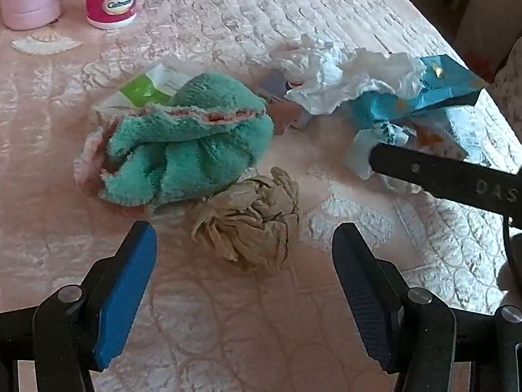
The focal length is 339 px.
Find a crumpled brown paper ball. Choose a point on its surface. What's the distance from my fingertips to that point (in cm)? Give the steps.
Where the fingertips would meet: pixel (242, 236), depth ~ 13.1 cm
Crumpled brown paper ball: pixel (248, 223), depth ~ 14.5 cm
Forward = object depth - fingertip depth = 14.5 - 13.1 = 1.4 cm
Right of the fingertips ~ 0.2 cm
Down from the fingertips ~ -0.2 cm
Total distance = sqrt(forward**2 + right**2 + down**2) = sqrt(1.4**2 + 0.2**2 + (-0.2)**2) = 1.4 cm
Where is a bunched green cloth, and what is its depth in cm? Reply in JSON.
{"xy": [189, 139], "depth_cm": 16.5}
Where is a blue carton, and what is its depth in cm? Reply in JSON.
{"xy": [425, 91], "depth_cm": 23.7}
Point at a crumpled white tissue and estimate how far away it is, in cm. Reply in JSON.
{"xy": [335, 75], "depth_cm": 22.8}
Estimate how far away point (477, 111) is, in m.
0.361
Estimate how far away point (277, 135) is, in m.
0.244
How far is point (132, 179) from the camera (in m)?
0.147
